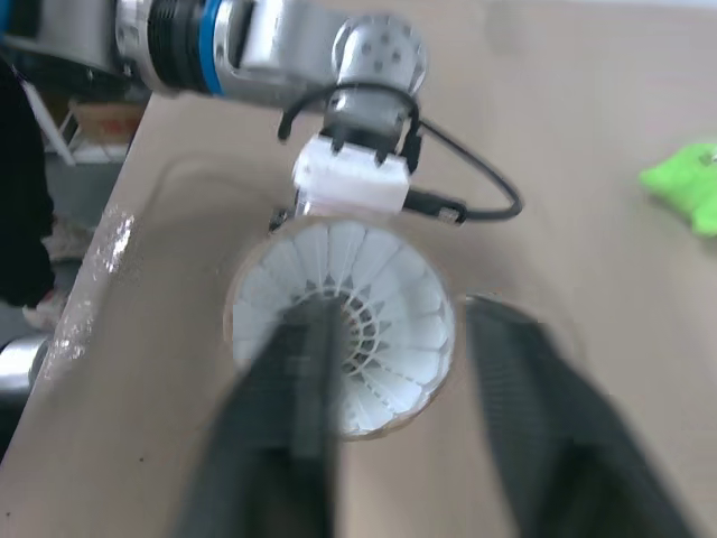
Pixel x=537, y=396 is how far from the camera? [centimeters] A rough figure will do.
Approx. 7 cm.
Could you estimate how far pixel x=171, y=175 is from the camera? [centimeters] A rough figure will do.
Approx. 35 cm.
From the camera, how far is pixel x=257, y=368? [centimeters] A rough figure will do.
Approx. 7 cm.
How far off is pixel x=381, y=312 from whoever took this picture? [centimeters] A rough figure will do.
Approx. 14 cm.
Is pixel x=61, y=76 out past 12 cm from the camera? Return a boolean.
True
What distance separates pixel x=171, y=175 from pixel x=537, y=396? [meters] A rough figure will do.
Approx. 0.35 m.
